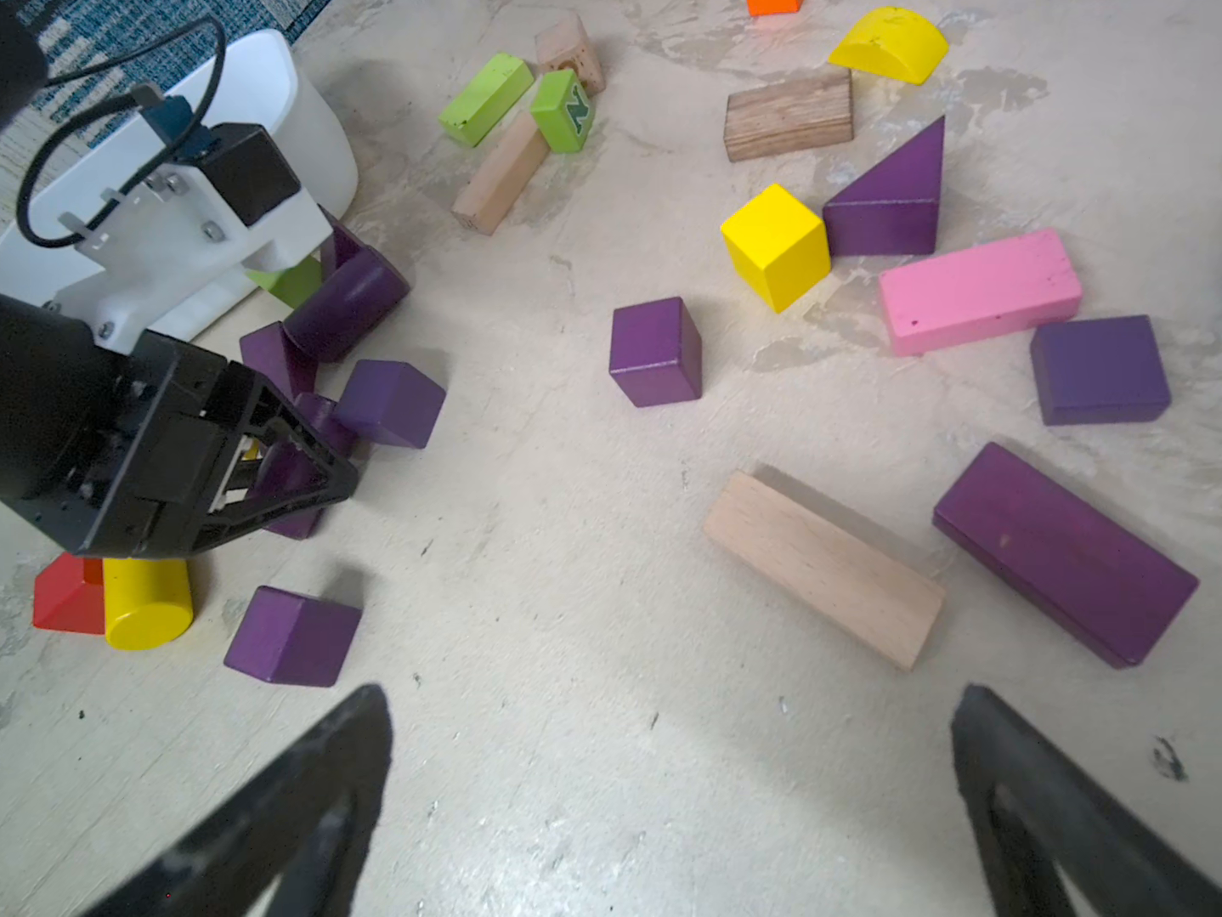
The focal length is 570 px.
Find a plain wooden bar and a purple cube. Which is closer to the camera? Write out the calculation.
Plain wooden bar: at (823, 569), depth ≈ 18.1 cm
Purple cube: at (654, 353), depth ≈ 21.9 cm
Comparison: 18.1 < 21.9
Closer to the camera: plain wooden bar
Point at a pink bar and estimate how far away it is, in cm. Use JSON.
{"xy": [979, 291], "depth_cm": 20.3}
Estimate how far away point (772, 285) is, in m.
0.229
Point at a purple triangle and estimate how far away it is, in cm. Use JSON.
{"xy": [892, 194], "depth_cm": 21.5}
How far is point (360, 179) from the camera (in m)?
0.401
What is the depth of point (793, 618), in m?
0.192
